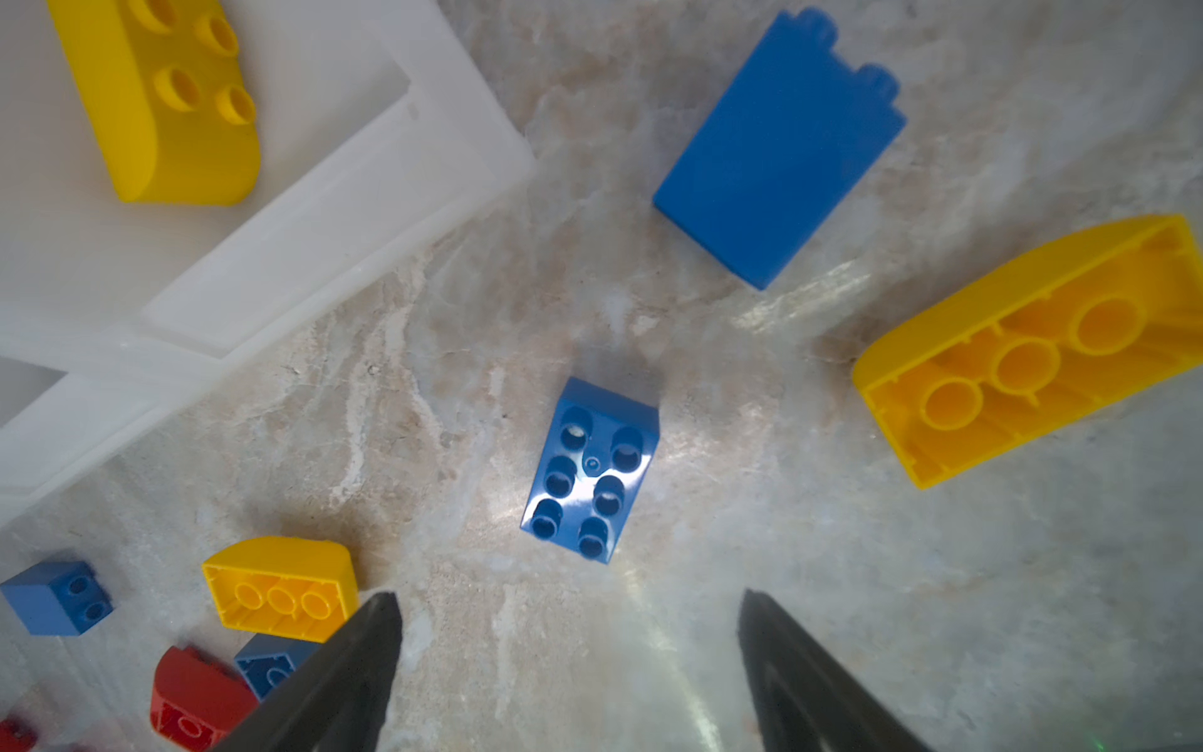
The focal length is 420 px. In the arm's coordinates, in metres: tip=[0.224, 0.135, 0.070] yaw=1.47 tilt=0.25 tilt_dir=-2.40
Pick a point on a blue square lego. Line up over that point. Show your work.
Blue square lego: pixel (603, 437)
Going straight down, the gripper lands at: (605, 514)
Error right in the picture: about -0.001 m
Error up in the picture: about 0.022 m
Picture right, in the arm's axes = (cos(yaw), sin(yaw)) = (cos(1.47), sin(1.47)) = (0.101, 0.995)
Picture up, in the arm's axes = (-sin(yaw), cos(yaw)) = (-0.995, 0.101)
Move = error right * picture right + error up * picture up = -0.001 * (0.101, 0.995) + 0.022 * (-0.995, 0.101) = (-0.022, 0.001) m
New position = tip + move = (0.224, 0.135) + (-0.022, 0.001) = (0.202, 0.136) m
Distance to move = sqrt((-0.022)^2 + 0.001^2) = 0.022 m
Lined up before the move (within 0.02 m)? 0.022 >= 0.02, so no
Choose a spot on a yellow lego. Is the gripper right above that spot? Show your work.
Yellow lego: pixel (1075, 324)
Going straight down, the gripper lands at: (605, 514)
Error right in the picture: about 0.106 m
Error up in the picture: about 0.059 m
Picture right, in the arm's axes = (cos(yaw), sin(yaw)) = (cos(1.47), sin(1.47)) = (0.101, 0.995)
Picture up, in the arm's axes = (-sin(yaw), cos(yaw)) = (-0.995, 0.101)
Move = error right * picture right + error up * picture up = 0.106 * (0.101, 0.995) + 0.059 * (-0.995, 0.101) = (-0.048, 0.111) m
New position = tip + move = (0.224, 0.135) + (-0.048, 0.111) = (0.176, 0.246) m
Distance to move = sqrt((-0.048)^2 + 0.111^2) = 0.121 m
Lined up (within 0.02 m)? 0.121 >= 0.02, so no
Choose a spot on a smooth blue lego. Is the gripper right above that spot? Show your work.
Smooth blue lego: pixel (804, 121)
Going straight down, the gripper lands at: (605, 514)
Error right in the picture: about 0.039 m
Error up in the picture: about 0.096 m
Picture right, in the arm's axes = (cos(yaw), sin(yaw)) = (cos(1.47), sin(1.47)) = (0.101, 0.995)
Picture up, in the arm's axes = (-sin(yaw), cos(yaw)) = (-0.995, 0.101)
Move = error right * picture right + error up * picture up = 0.039 * (0.101, 0.995) + 0.096 * (-0.995, 0.101) = (-0.092, 0.049) m
New position = tip + move = (0.224, 0.135) + (-0.092, 0.049) = (0.132, 0.184) m
Distance to move = sqrt((-0.092)^2 + 0.049^2) = 0.104 m
Lined up (within 0.02 m)? 0.104 >= 0.02, so no
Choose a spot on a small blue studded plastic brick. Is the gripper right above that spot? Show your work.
Small blue studded plastic brick: pixel (269, 659)
Going straight down, the gripper lands at: (605, 514)
Error right in the picture: about -0.151 m
Error up in the picture: about -0.096 m
Picture right, in the arm's axes = (cos(yaw), sin(yaw)) = (cos(1.47), sin(1.47)) = (0.101, 0.995)
Picture up, in the arm's axes = (-sin(yaw), cos(yaw)) = (-0.995, 0.101)
Move = error right * picture right + error up * picture up = -0.151 * (0.101, 0.995) + (-0.096) * (-0.995, 0.101) = (0.080, -0.160) m
New position = tip + move = (0.224, 0.135) + (0.080, -0.160) = (0.304, -0.025) m
Distance to move = sqrt(0.080^2 + (-0.160)^2) = 0.179 m
Lined up (within 0.02 m)? 0.179 >= 0.02, so no
